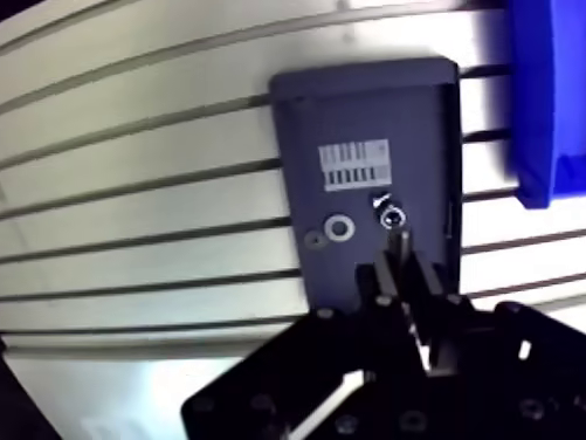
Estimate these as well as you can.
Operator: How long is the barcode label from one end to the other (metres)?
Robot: Best guess, 0.05 meters.
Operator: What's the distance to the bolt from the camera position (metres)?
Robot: About 0.34 meters from the camera.
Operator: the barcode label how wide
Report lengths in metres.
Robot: I'd put it at 0.04 meters.
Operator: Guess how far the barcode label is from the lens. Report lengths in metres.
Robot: The camera is 0.33 meters from the barcode label.
